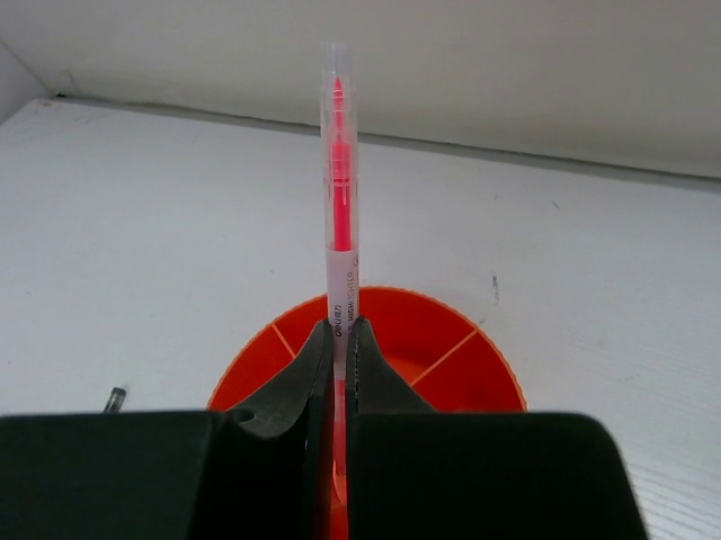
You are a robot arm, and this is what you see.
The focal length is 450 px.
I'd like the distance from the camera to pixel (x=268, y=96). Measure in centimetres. 49.5
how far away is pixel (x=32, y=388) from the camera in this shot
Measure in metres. 0.377
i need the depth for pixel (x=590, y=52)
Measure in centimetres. 29.5
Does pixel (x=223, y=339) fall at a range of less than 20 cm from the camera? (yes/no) No.
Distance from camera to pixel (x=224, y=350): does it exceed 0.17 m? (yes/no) Yes.
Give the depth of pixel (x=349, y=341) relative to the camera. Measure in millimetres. 122
